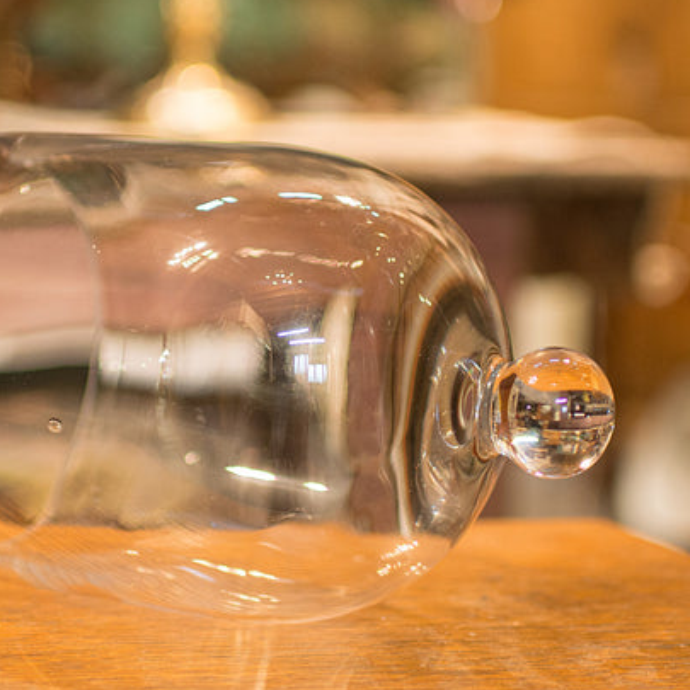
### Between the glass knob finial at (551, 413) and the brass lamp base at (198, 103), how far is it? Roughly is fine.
1098 millimetres

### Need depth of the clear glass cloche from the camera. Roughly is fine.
745 millimetres

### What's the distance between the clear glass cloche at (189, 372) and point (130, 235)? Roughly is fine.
70 millimetres

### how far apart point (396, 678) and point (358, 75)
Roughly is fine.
1428 millimetres

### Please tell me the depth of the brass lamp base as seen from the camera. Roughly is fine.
1760 millimetres

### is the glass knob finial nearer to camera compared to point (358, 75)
Yep

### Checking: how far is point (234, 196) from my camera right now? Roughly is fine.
750 millimetres

